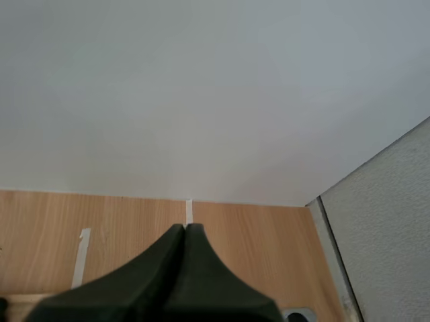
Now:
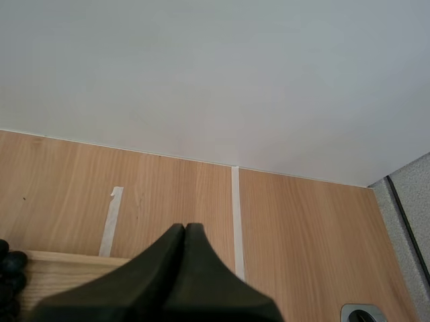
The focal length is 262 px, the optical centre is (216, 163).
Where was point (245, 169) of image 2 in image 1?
[198, 201]
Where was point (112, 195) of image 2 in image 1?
[81, 237]
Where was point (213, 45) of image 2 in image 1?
[153, 122]
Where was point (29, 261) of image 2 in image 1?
[9, 305]
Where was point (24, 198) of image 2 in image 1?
[1, 248]
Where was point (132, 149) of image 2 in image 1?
[97, 193]
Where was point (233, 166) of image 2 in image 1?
[187, 200]
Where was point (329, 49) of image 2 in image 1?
[241, 120]
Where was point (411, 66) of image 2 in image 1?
[305, 127]
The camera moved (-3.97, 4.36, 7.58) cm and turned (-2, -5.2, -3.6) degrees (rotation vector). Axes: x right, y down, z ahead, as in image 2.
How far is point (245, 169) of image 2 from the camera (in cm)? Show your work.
Match in image 1: (198, 201)
Lens distortion: small
Corrected for the turn = (198, 201) rotated by (2, 5.2, 3.6) degrees = (220, 191)
Disparity in x = 220 − 245 = -25 px
Pixels from centre = 220 − 216 = 4 px
Depth = (focal length × move right − pixels from centre × move ahead) / disparity = (262 × (-3.97) − 4 × 7.58) / (-25) = (-1040.14 − 30.32) / (-25) = -1070.46 / (-25) = 42.8 cm
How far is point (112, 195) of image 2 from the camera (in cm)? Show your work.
Match in image 1: (81, 237)
Lens distortion: small
Corrected for the turn = (81, 237) rotated by (2, 5.2, 3.6) degrees = (107, 217)
Disparity in y = 217 − 195 = 22 px
Pixels from centre = 217 − 163 = 54 px
Depth = (focal length × move down − pixels from centre × move ahead) / disparity = (262 × 4.36 − 54 × 7.58) / 22 = (1142.32 − 409.32) / 22 = 733 / 22 = 33.3 cm
